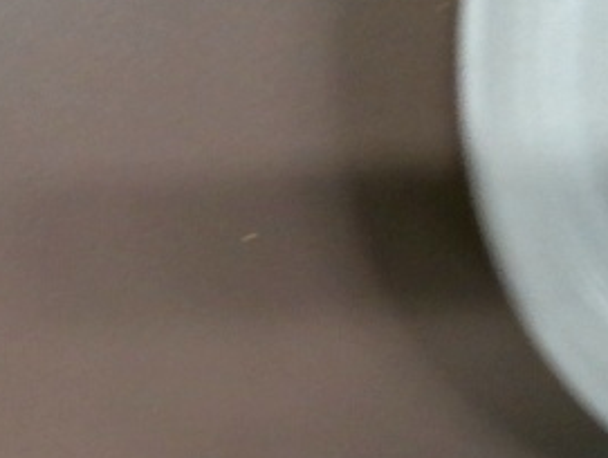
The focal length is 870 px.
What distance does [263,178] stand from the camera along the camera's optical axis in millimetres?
181

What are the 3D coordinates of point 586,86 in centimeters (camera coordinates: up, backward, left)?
(2.6, -17.9, -5.2)

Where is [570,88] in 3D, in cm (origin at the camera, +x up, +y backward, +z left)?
(2.6, -17.7, -4.9)

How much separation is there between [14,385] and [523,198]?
110mm

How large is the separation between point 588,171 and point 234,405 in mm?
85

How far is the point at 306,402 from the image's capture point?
19.1cm

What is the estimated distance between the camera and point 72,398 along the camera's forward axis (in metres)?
0.184

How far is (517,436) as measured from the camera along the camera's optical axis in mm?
199

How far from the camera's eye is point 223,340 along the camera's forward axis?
0.186 meters

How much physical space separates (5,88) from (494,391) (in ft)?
0.400

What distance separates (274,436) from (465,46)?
90 mm

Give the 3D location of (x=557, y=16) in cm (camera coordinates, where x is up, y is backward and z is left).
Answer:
(3.8, -17.2, -4.5)

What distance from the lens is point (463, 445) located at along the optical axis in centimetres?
19.7

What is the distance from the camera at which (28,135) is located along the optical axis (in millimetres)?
172

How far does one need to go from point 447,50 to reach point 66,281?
0.293 ft

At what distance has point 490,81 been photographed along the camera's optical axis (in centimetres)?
16.1

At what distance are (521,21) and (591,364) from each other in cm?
6.7

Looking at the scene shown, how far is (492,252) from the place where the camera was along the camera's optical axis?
0.623 ft
